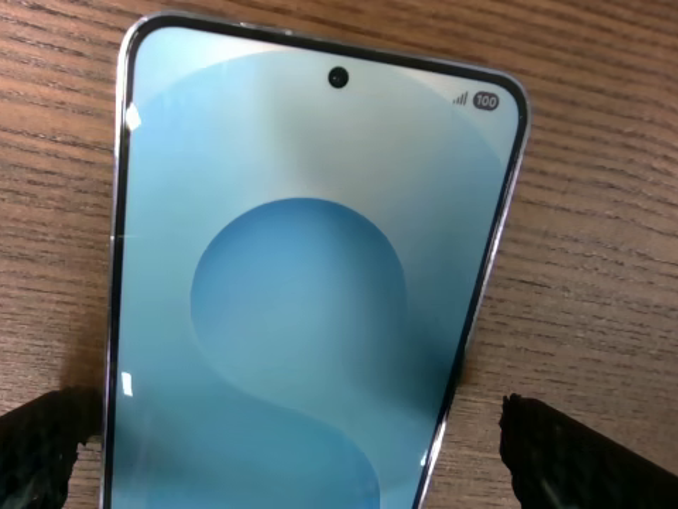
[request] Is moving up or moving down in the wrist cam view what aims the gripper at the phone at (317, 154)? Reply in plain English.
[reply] Head up to aim at the phone at (317, 154).
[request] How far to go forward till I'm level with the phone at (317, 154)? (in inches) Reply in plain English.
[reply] Something like 0.5 inches.
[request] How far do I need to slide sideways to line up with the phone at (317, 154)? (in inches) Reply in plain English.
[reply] Just about 0.2 inches right.
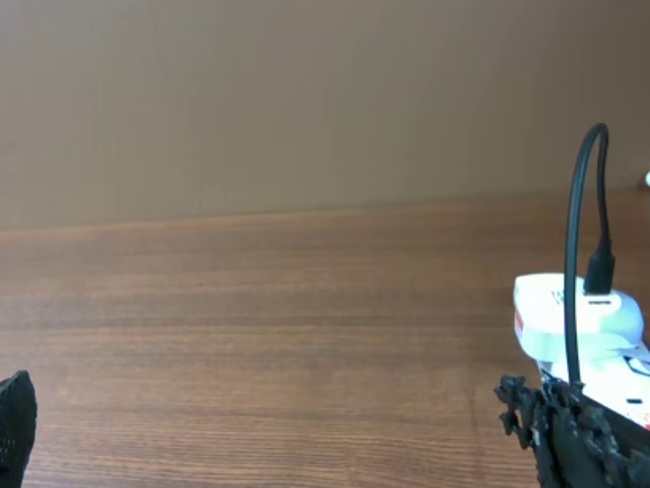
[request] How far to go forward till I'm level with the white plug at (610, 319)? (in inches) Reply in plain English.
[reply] Something like 7.3 inches.
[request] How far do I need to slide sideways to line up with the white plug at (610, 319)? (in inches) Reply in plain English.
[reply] Just about 7.7 inches right.
